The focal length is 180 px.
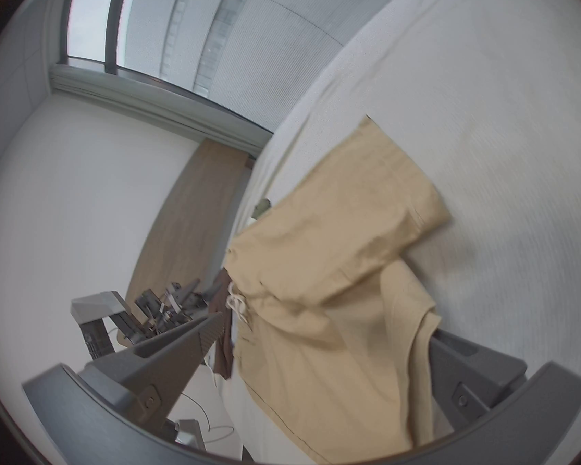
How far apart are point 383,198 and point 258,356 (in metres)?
0.331

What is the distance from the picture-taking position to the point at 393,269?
108 mm

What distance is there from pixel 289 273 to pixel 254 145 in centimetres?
131.1

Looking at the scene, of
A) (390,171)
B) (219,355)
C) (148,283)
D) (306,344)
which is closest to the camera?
(390,171)

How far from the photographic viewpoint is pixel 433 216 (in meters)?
0.096

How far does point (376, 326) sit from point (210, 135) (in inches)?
59.90

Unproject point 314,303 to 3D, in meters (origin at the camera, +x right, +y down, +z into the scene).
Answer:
(0.021, 0.063, 0.152)

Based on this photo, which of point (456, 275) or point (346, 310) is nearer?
point (456, 275)

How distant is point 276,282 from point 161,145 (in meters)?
1.532

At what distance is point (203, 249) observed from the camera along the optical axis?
1.007 meters

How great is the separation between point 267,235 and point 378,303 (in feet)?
0.908

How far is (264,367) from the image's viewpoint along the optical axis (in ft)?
0.851

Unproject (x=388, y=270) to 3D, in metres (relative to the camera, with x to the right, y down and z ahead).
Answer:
(0.068, 0.027, 0.112)

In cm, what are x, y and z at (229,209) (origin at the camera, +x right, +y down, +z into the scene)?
(-42.6, -15.7, 120.2)

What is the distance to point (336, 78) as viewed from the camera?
1.433 ft

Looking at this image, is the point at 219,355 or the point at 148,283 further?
the point at 148,283

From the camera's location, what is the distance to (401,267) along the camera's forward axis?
105mm

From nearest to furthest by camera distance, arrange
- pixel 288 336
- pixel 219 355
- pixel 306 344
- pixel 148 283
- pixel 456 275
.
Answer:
pixel 456 275 → pixel 306 344 → pixel 288 336 → pixel 219 355 → pixel 148 283

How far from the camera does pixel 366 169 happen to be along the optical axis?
0.661 feet

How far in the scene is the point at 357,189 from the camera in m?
0.207

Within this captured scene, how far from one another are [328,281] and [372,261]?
0.044 metres

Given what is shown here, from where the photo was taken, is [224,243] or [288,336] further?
[224,243]

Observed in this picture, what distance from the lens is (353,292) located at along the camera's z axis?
0.422 feet
